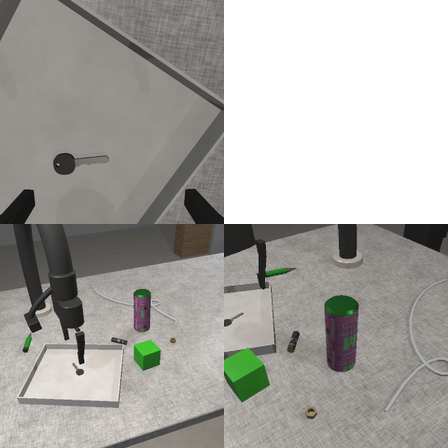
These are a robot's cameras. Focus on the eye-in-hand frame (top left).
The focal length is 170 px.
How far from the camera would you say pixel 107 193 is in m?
0.169

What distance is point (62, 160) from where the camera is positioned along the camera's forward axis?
0.521 ft

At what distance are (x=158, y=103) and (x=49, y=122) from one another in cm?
10.5

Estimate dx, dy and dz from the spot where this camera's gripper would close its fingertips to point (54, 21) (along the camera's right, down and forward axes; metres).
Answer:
(-0.048, -0.141, 0.022)

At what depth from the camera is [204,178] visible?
0.174 metres

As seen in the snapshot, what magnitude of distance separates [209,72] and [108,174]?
138 millimetres

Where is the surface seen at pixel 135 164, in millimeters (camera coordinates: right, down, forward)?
(23, 53, 166)

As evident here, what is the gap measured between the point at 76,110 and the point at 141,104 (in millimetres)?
61

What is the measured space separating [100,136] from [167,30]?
115 mm

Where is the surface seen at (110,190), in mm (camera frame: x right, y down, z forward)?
(-1, 81, 169)

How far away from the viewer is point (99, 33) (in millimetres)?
145

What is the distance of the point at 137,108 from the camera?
6.18 inches

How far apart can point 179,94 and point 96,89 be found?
0.255 ft

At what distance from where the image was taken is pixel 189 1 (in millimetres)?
147

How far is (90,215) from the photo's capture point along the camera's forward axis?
0.565ft

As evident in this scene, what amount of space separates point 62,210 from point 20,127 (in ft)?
0.316

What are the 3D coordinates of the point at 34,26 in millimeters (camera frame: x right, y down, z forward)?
(-68, -75, 142)

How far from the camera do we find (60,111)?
0.507 feet

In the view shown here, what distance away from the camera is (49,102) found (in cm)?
15.3
